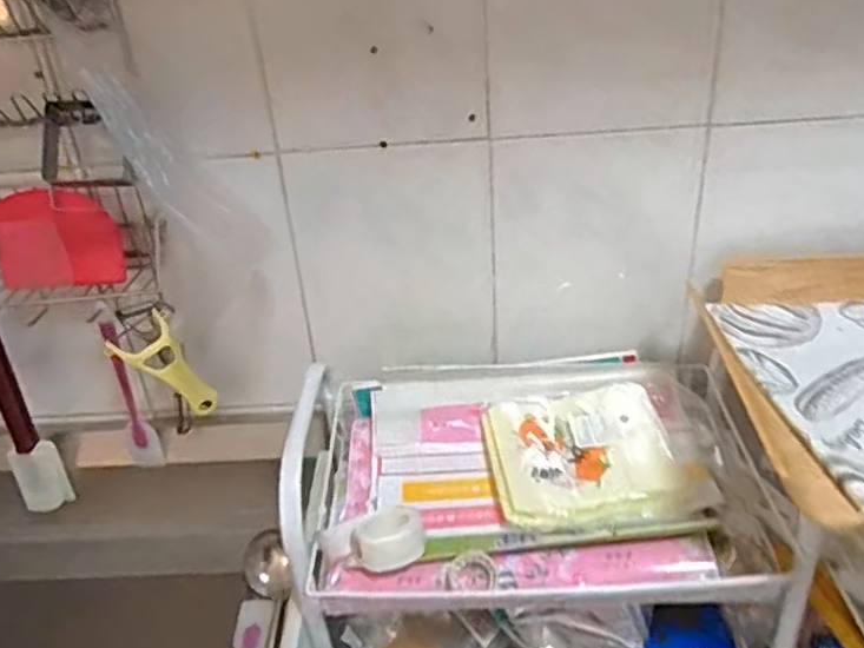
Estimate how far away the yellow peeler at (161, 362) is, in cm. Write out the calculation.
Endpoints: (151, 311), (216, 408)
Actual size ≈ 12.1 cm
Size in the image = √((216 - 151)² + (408 - 311)²) = 117 px
Focal length ≈ 710 px
Distance = focal length × actual size / size in the image = 710 × 12.1 / 117 = 73.4 cm
